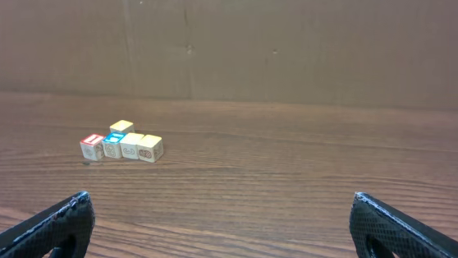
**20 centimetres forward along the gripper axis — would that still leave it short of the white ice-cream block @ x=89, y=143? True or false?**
true

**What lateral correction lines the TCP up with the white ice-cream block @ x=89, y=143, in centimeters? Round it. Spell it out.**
left twenty-one centimetres

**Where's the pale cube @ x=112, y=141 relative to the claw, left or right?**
left

